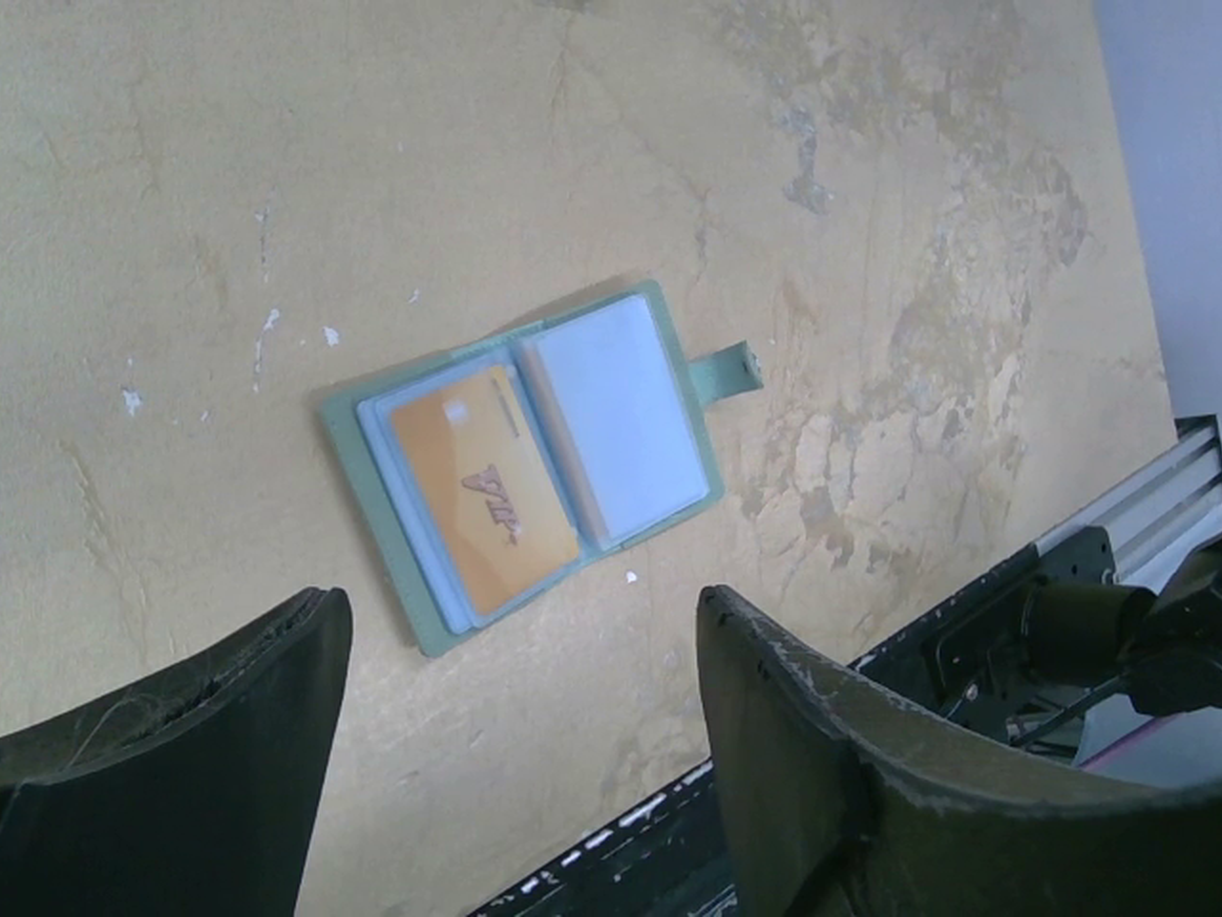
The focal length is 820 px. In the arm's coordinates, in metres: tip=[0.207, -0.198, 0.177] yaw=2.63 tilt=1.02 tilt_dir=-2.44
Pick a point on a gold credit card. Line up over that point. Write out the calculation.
Gold credit card: at (464, 434)
Going straight down, the gripper lands at: (303, 572)
Gap right in the image ≈ 0.056 m
Gap up in the image ≈ 0.052 m
Image right, in the arm's axes = (cos(yaw), sin(yaw)) = (cos(2.63), sin(2.63)) = (-0.872, 0.490)
Image up, in the arm's axes = (-sin(yaw), cos(yaw)) = (-0.490, -0.872)
Move = gap right * image right + gap up * image up = 0.056 * (-0.872, 0.490) + 0.052 * (-0.490, -0.872) = (-0.074, -0.018) m
New position = tip + move = (0.207, -0.198) + (-0.074, -0.018) = (0.133, -0.216) m
Length of the move = sqrt((-0.074)^2 + (-0.018)^2) = 0.076 m
Lined up already (within 0.02 m)? 0.076 >= 0.02, so no
